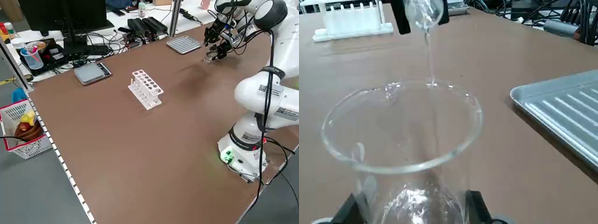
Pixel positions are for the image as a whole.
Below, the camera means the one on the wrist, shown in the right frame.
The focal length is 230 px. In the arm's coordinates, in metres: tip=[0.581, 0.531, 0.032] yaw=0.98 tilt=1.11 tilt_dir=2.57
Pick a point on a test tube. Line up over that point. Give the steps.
Test tube: pixel (421, 2)
Where the gripper would land: (420, 215)
Offset right in the image ≈ 0.009 m
Offset up in the image ≈ 0.077 m
Image right, in the arm's axes = (cos(yaw), sin(yaw)) = (cos(0.98), sin(0.98)) = (0.557, 0.830)
Image up, in the arm's axes = (-sin(yaw), cos(yaw)) = (-0.830, 0.557)
Move = offset right · image right + offset up · image up = 0.009 · (0.557, 0.830) + 0.077 · (-0.830, 0.557) = (-0.059, 0.050) m
Target = tip + move = (0.581, 0.531) + (-0.059, 0.050) = (0.522, 0.581) m
Distance to move = √((-0.059)² + 0.050²) = 0.077 m
Already lined up (within 0.02 m)? 0.077 ≥ 0.02, so no
